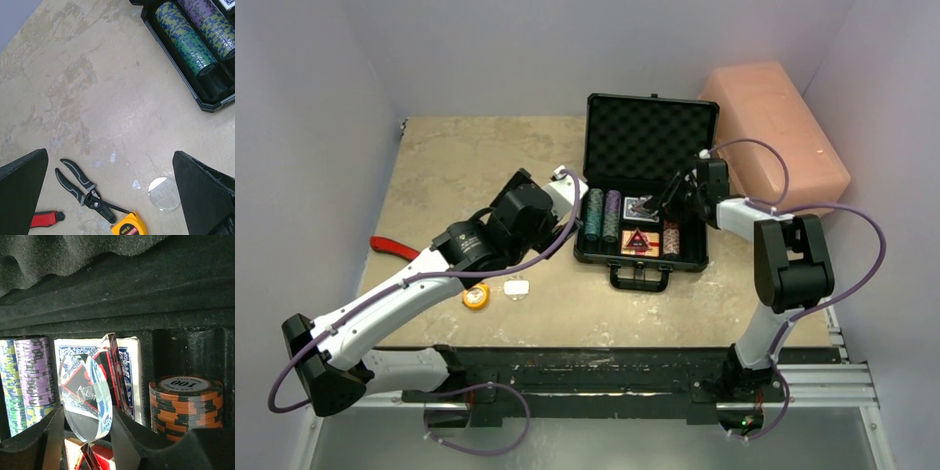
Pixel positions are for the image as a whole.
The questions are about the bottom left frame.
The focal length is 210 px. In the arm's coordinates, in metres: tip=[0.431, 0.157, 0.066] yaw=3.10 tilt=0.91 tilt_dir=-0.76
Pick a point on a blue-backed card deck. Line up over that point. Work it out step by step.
Blue-backed card deck: pixel (131, 364)
Where the gripper would land: (87, 407)
Gap right in the picture ≈ 0.018 m
Gap up in the picture ≈ 0.029 m
Picture right, in the arm's axes = (cos(yaw), sin(yaw)) = (cos(3.10), sin(3.10)) = (-0.999, 0.042)
Picture up, in the arm's axes = (-sin(yaw), cos(yaw)) = (-0.042, -0.999)
Move = gap right × picture right + gap up × picture up = 0.018 × (-0.999, 0.042) + 0.029 × (-0.042, -0.999) = (-0.019, -0.028) m
Target = tip + move = (0.431, 0.157) + (-0.019, -0.028) = (0.412, 0.129) m
Distance to move = √((-0.019)² + (-0.028)²) = 0.034 m
Lined up before moving (within 0.02 m)? 0.034 ≥ 0.02, so no
